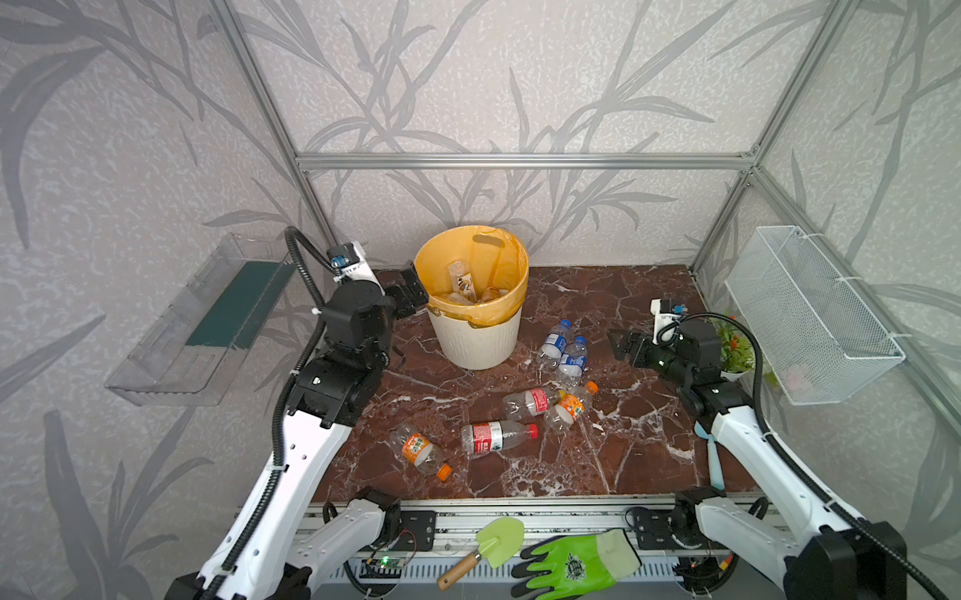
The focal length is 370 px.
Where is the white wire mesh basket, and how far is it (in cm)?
(831, 353), 61.9 cm
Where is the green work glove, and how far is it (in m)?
(563, 567), 0.697 m
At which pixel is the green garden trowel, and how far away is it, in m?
(497, 540), 0.732 m
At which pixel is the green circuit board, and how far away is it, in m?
(382, 563), 0.719 m
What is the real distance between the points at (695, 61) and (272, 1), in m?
0.881
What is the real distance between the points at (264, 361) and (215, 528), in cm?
34.0
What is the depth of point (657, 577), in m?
0.706
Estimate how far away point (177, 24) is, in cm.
64.2
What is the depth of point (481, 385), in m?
0.961
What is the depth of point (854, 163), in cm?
71.6
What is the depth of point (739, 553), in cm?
55.3
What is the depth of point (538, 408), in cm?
87.6
